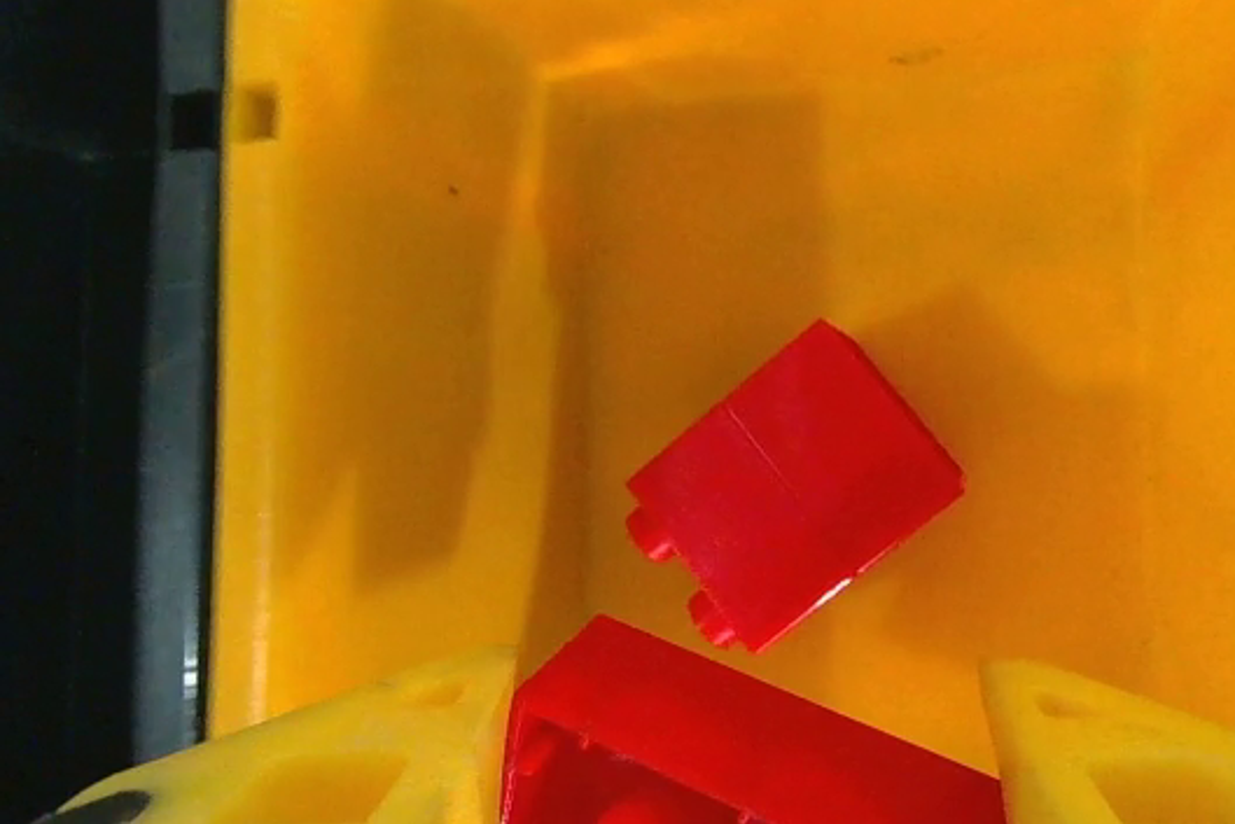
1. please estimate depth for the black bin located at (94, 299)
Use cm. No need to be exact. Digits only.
20
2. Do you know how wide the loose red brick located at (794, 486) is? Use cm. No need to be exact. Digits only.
4
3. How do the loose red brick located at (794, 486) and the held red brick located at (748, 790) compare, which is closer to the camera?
held red brick
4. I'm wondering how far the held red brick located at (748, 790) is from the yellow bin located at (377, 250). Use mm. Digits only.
77
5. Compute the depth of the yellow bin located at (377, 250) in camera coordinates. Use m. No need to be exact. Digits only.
0.11
